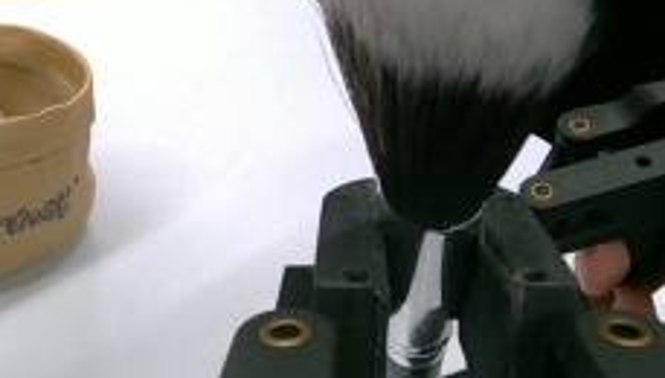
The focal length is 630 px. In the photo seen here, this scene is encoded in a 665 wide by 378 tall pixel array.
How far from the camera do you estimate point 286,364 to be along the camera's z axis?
0.066 m

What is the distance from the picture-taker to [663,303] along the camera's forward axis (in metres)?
0.353

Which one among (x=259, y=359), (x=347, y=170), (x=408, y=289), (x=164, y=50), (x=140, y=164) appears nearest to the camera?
(x=259, y=359)

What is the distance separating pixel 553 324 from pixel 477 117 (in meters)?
0.027

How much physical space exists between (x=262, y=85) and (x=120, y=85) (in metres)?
0.092

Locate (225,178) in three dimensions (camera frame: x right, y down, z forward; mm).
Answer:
(-58, -5, 343)

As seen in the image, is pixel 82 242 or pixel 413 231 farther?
pixel 82 242

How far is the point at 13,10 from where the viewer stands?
0.417 metres

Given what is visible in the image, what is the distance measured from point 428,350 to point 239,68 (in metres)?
0.359

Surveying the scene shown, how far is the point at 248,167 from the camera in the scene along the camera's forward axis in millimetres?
355

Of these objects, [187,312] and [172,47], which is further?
[172,47]

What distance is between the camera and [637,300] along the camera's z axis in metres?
0.174

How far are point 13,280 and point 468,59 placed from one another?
0.245 metres

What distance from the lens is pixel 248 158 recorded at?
362 millimetres

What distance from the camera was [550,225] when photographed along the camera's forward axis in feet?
0.490

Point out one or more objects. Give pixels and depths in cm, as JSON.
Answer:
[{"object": "makeup brush", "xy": [451, 39], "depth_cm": 6.9}]

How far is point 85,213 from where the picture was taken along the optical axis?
10.89 inches

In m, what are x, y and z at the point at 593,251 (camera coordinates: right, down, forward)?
(0.066, 0.016, 0.156)
